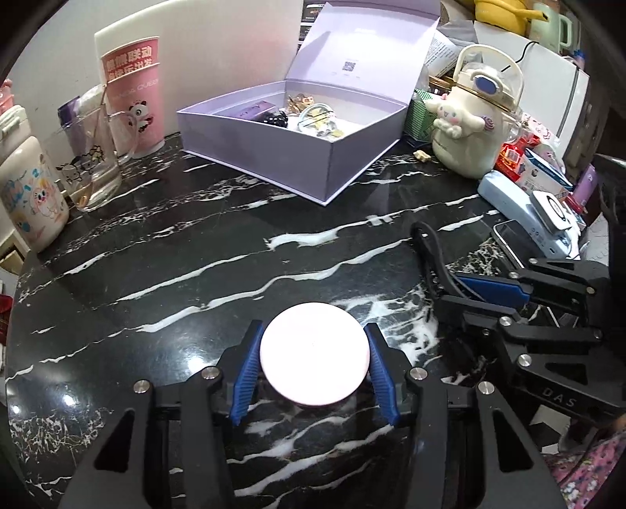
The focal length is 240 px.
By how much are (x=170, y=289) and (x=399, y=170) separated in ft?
0.848

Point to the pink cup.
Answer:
(135, 102)

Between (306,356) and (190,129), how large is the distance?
0.910 ft

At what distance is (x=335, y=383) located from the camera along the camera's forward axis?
0.091 meters

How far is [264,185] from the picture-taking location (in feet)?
0.700

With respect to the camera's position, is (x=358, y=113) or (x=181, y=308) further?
(x=358, y=113)

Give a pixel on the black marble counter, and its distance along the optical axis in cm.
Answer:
(195, 250), 16.1 cm

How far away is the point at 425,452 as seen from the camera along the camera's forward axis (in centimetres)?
4.2

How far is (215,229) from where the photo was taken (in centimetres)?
17.5

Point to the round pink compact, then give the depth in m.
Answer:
(315,366), 0.096 m

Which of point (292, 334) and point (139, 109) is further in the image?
point (139, 109)

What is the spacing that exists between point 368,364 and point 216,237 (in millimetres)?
137

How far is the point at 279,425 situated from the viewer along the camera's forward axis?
98 mm

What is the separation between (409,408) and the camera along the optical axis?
0.209 ft

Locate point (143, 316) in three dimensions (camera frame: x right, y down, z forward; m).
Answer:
(-0.109, 0.033, 0.125)

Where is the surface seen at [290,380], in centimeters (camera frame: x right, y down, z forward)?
(-0.9, 4.8, 9.2)

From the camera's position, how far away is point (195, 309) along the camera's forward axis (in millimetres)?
133

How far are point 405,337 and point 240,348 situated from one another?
0.307 ft

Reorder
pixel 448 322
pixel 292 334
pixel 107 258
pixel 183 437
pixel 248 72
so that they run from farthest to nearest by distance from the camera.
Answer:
pixel 248 72
pixel 107 258
pixel 448 322
pixel 292 334
pixel 183 437

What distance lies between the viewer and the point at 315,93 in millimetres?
328
